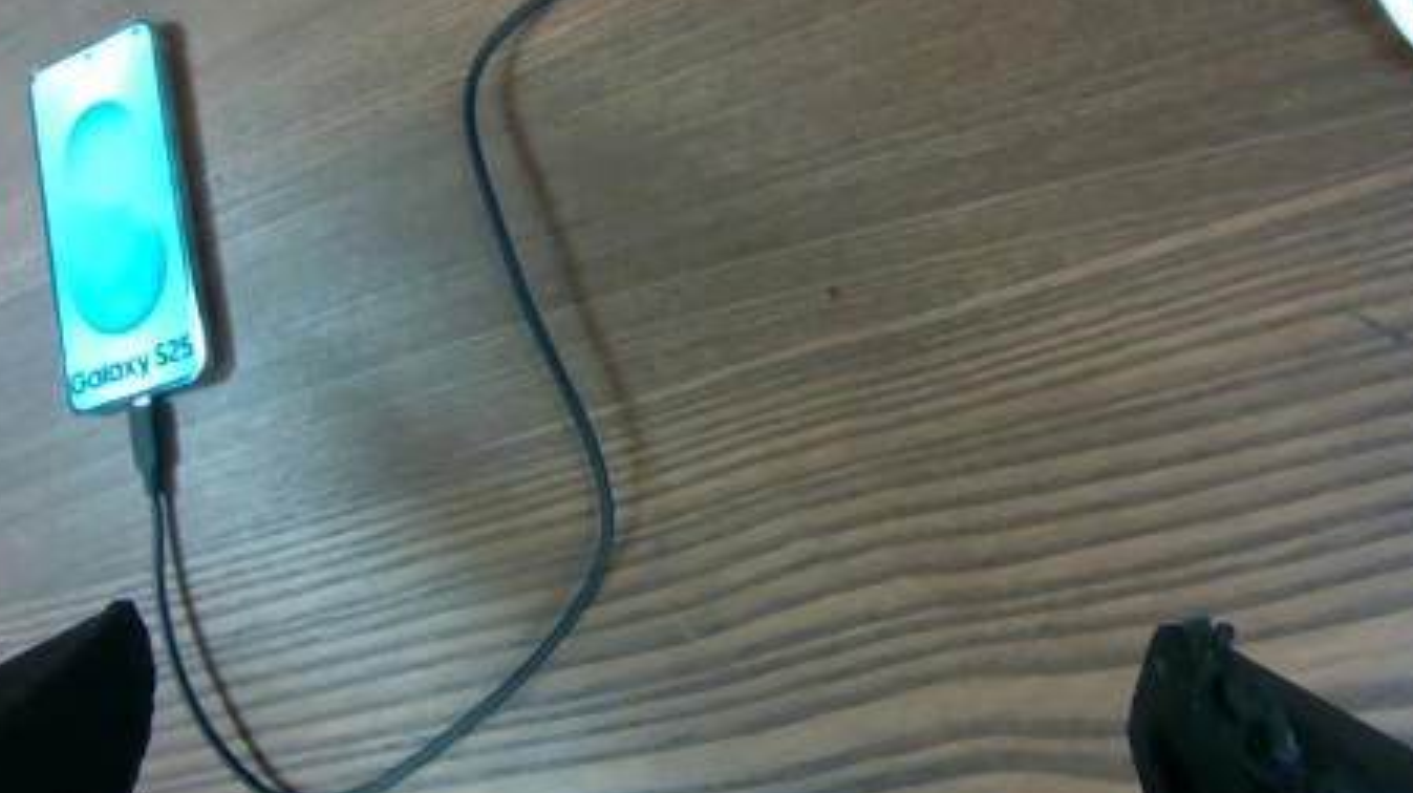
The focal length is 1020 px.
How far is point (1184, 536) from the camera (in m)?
0.270
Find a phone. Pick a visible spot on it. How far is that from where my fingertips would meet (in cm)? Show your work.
Where the fingertips would meet: at (641, 671), depth ≈ 9.5 cm
Phone: at (105, 136), depth ≈ 40.1 cm
Ahead = object depth - fingertip depth = 40.1 - 9.5 = 30.6 cm
Right of the fingertips ≈ -21.3 cm
Down from the fingertips ≈ -9.8 cm
Distance = sqrt(ahead^2 + right^2 + down^2) = sqrt(30.6^2 + (-21.3)^2 + (-9.8)^2) = 38.5 cm
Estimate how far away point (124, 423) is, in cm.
39.2
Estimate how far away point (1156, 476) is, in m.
0.273
